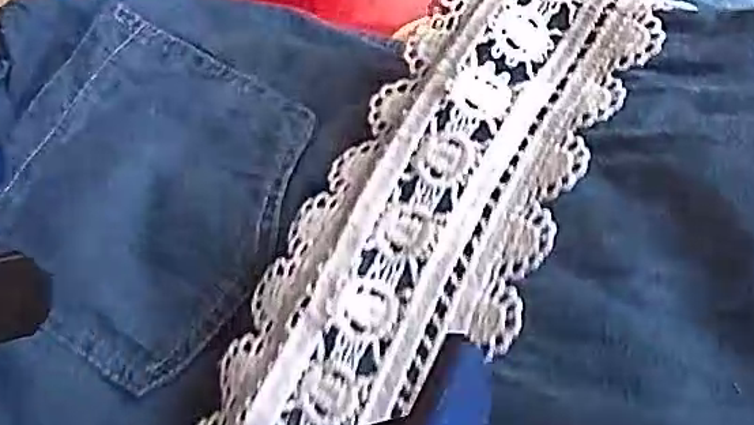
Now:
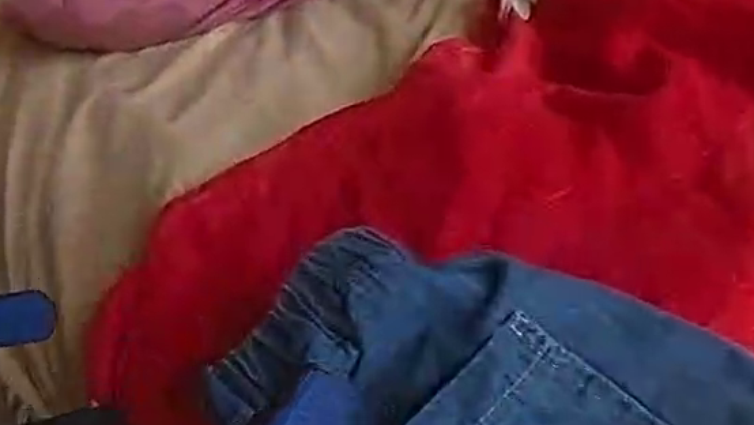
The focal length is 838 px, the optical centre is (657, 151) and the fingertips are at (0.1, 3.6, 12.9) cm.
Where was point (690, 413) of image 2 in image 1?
[251, 57]
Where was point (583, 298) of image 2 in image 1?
out of view
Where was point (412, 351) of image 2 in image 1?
[48, 58]
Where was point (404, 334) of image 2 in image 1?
[41, 44]
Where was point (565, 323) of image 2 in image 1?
[160, 12]
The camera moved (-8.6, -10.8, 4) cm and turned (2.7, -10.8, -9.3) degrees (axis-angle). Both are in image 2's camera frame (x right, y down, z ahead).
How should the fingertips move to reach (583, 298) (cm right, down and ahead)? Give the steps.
Same point in image 1: out of view, so can't triangulate
Depth ≈ 24.5 cm
Right of the camera = (x - centre x) × depth / focal length = (583 - 657) × 24.5 / 838 = -2.2 cm
Down from the camera = (y - centre y) × depth / focal length = (298 - 151) × 24.5 / 838 = 4.3 cm
Offset = (right, down, depth) - fingertips = (-2.2, 4.3, 24.5) - (0.1, 3.6, 12.9) = (-2.3, 0.7, 11.6) cm
Between the fingers? no
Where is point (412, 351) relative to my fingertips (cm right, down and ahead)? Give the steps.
Same point in image 1: (48, 58)
Lens distortion: too large to triangulate
Depth ≈ 22.9 cm
Right of the camera ≈ -7.1 cm
Down from the camera ≈ 5.7 cm
Offset = (right, down, depth) - fingertips = (-7.1, 5.7, 22.9) - (0.1, 3.6, 12.9) = (-7.2, 2.1, 10.0) cm
Between the fingers? no
